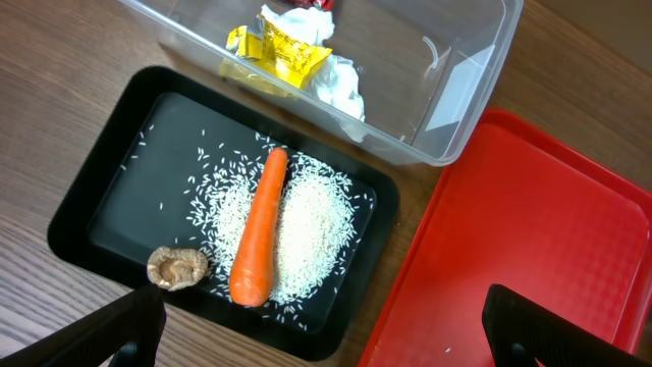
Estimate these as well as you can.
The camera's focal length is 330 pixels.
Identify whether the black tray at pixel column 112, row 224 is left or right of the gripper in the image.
I'd say left.
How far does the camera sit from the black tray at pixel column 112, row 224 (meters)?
Roughly 0.314 m from the viewpoint.
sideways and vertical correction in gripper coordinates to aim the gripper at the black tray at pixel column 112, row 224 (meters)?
The gripper should go 0.204 m left and 0.100 m down.
